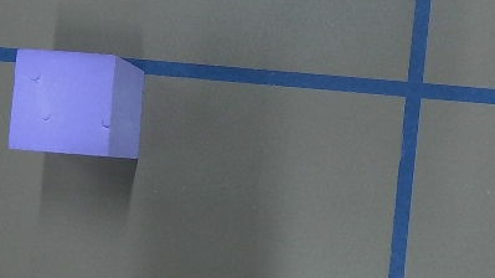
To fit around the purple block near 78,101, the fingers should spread 8.0 centimeters.
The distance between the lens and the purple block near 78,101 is 33.8 centimeters.
